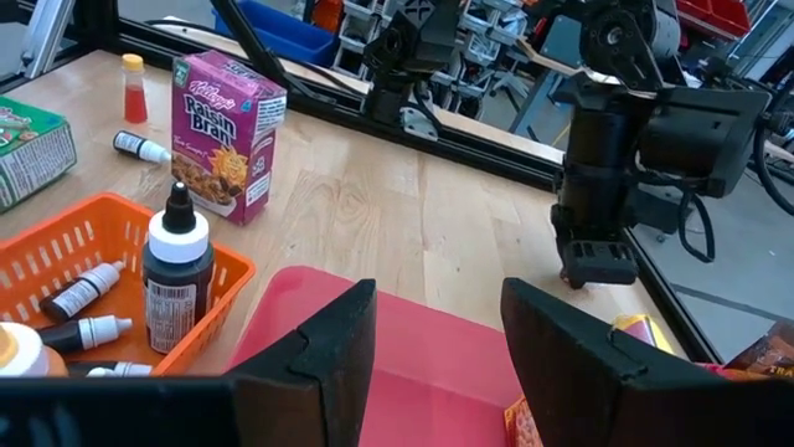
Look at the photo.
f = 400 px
Q1. Which side of the image centre is crowded by the pink-purple Raisin Bran carton @ (x=225, y=129), right or left?
Options: left | right
A1. left

Q2. Which direction, left or right, in the camera's frame, would you tell someone to slide the gripper so it sits level with the dark bottle @ (x=175, y=279) side to side?
Options: right | left
A2. left

Q3. After a left-right mirror of this image, would the dark bottle @ (x=175, y=279) sit in the right or left half?
Options: left | right
A3. right

Q4. Someone facing the camera is told to glance toward the pink-purple Raisin Bran carton @ (x=225, y=129). With 12 o'clock straight ahead, should they glance nearer 9 o'clock or 3 o'clock?
Options: 3 o'clock | 9 o'clock
A4. 3 o'clock

